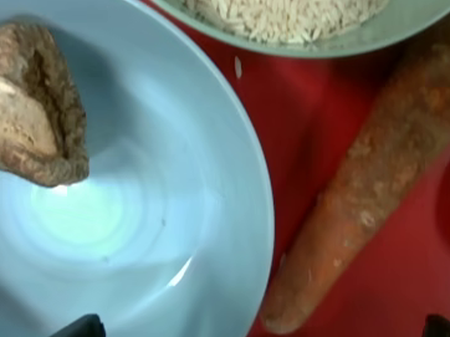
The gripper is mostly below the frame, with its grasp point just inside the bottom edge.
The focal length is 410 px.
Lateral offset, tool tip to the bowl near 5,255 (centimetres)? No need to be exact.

9 to the left

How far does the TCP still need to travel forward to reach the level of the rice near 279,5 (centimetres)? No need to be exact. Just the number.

6

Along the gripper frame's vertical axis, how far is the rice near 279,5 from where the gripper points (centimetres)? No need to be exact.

7 up

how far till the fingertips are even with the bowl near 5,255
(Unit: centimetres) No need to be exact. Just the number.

4

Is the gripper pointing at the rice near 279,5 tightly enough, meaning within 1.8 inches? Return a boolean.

False

